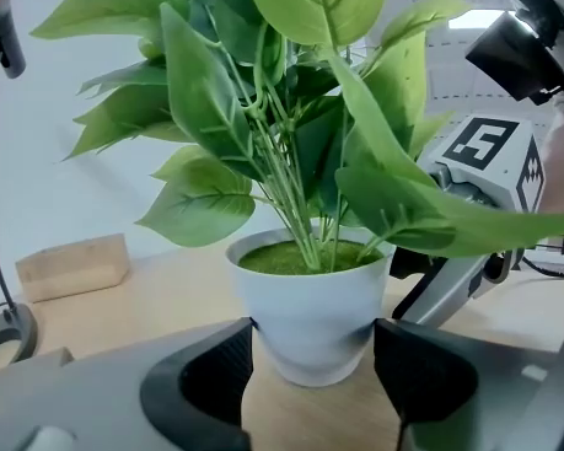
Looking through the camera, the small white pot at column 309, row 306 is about 6cm away.
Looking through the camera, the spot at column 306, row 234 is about 9cm away.
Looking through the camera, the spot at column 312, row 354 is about 8cm away.
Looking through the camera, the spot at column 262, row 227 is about 68cm away.
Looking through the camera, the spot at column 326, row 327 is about 7cm away.
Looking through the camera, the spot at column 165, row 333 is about 17cm away.
